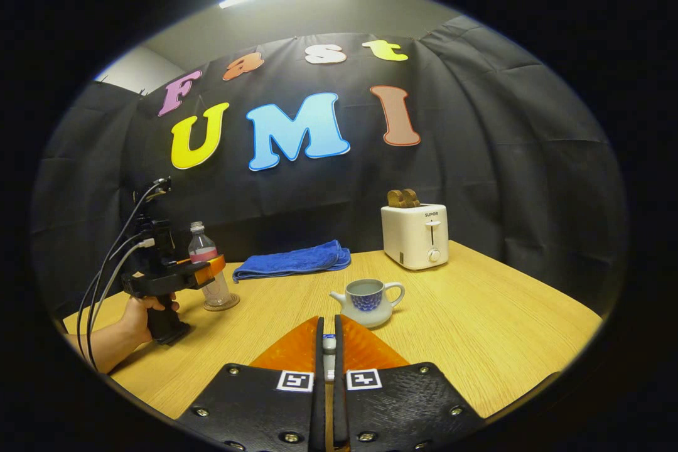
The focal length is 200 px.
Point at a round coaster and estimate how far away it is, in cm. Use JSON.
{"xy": [235, 297], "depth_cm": 40.5}
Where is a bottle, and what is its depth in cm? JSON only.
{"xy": [201, 245], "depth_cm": 33.0}
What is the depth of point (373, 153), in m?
0.614
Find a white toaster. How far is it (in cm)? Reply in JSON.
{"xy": [416, 225], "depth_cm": 41.1}
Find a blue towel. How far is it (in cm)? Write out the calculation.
Pixel: (327, 256)
Edges: (235, 269), (350, 252)
Size in pixels = sqrt((350 - 235)^2 + (269 - 252)^2) = 116 px
Real size: about 34.8 cm
Distance = focal length * real size / size in pixels = 200 * 34.8 / 116 = 60.0 cm
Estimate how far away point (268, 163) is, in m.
0.620
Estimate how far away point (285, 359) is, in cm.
8.0
